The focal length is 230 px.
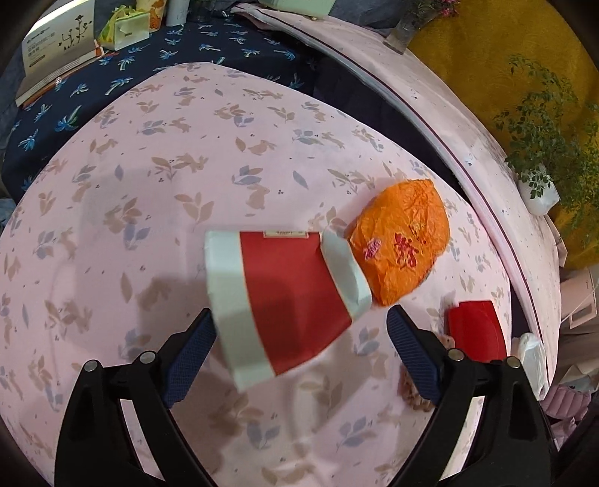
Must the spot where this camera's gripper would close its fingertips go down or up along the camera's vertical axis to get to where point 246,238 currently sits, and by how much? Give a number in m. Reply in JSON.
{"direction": "up", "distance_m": 0.037}

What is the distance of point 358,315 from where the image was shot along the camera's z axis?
118mm

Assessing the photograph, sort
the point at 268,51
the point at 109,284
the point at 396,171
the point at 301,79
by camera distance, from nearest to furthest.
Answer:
the point at 109,284, the point at 396,171, the point at 268,51, the point at 301,79

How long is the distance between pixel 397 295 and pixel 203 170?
7.33 inches

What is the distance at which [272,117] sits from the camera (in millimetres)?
226

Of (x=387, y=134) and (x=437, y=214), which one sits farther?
(x=387, y=134)

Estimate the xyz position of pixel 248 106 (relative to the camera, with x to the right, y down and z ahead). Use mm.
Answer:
(-59, -155, 225)

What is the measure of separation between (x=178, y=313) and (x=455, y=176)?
0.41 metres

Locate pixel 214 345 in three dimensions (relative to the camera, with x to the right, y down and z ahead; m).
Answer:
(-0.053, 0.062, 0.125)

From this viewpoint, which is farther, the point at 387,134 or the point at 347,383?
the point at 387,134

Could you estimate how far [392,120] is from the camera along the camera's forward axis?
359mm

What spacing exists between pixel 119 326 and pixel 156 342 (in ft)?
0.10

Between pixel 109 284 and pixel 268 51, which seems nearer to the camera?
pixel 109 284

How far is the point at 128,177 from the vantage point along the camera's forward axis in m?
0.15

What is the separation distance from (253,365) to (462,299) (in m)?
0.24

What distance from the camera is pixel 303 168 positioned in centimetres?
20.3

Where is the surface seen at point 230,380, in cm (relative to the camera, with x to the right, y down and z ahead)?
(-4.3, 8.4, 11.9)

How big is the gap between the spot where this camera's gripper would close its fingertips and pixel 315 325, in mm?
21

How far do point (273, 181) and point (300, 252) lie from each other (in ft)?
0.27

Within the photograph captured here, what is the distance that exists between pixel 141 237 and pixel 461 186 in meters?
0.43

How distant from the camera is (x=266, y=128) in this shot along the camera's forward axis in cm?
21.5

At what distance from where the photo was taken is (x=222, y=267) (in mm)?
115

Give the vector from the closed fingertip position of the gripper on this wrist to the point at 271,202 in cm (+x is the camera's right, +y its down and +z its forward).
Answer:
(-2.2, -6.7, 4.8)

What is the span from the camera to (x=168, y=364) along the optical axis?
0.07 m

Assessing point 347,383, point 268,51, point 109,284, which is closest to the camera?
point 109,284

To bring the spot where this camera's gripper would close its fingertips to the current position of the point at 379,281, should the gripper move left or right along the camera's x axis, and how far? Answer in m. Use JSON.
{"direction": "right", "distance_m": 0.059}

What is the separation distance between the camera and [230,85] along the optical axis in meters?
0.24
